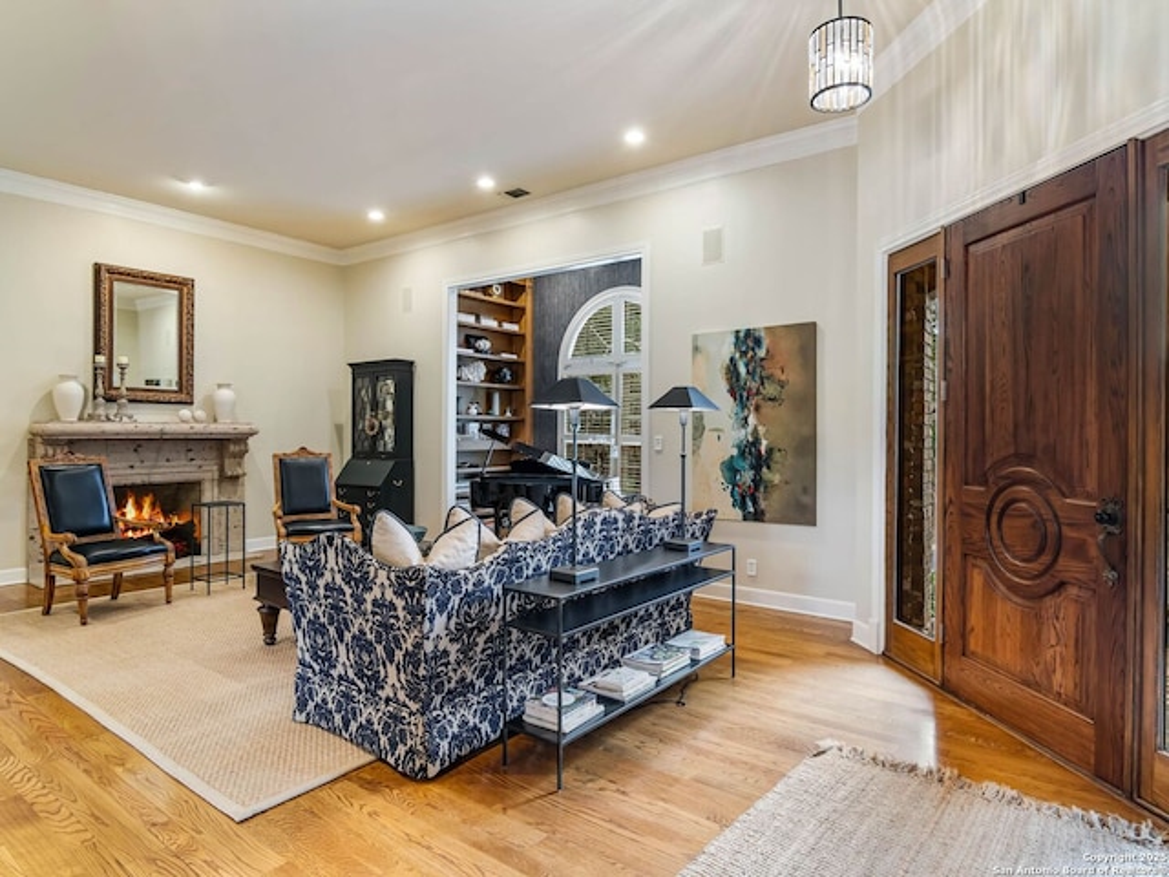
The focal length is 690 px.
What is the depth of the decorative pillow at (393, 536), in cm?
265.2
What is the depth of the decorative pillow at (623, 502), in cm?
371.7
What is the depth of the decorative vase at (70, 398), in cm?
597.3
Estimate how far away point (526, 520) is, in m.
3.04
